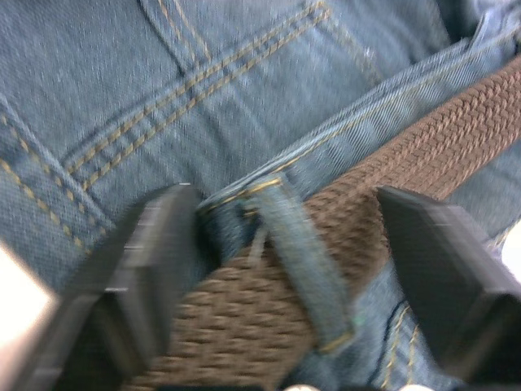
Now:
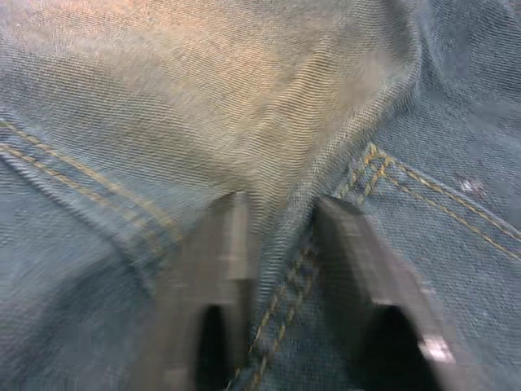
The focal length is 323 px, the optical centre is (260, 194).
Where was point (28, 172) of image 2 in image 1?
out of view
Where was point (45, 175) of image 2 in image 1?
out of view
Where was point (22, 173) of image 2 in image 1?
out of view
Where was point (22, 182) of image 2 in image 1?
out of view
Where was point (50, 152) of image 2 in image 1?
out of view
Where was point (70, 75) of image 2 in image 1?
out of view
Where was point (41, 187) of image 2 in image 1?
out of view
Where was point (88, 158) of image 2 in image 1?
out of view
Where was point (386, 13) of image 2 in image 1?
out of view
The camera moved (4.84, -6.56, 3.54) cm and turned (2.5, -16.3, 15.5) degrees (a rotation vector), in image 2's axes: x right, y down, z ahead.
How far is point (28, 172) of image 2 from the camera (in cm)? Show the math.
In image 1: out of view, so can't triangulate
Depth ~ 8.9 cm
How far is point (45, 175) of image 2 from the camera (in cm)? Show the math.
In image 1: out of view, so can't triangulate
Depth ~ 9.0 cm
